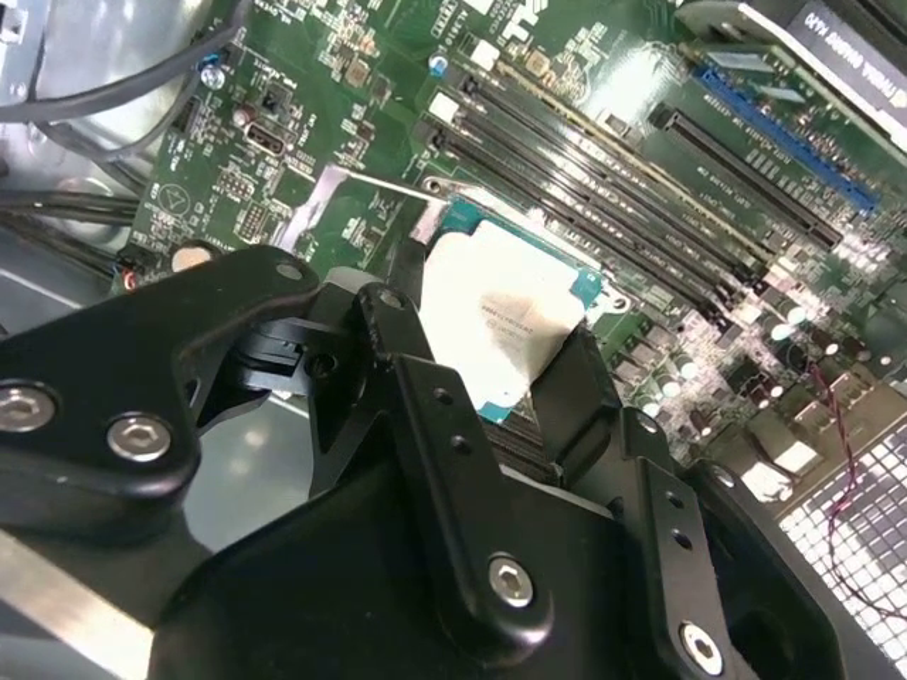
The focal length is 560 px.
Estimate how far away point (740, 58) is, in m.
0.156
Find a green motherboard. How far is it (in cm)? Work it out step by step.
Position in the image: (734, 199)
Endpoints: (207, 76), (880, 294)
Size in the image = sqrt((880 - 207)**2 + (294 - 76)**2) = 707 px
Real size ~ 28.8 cm
Distance from the camera = focal length * real size / size in the image = 560 * 28.8 / 707 = 22.8 cm
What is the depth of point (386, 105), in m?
0.206
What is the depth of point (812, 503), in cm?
24.8
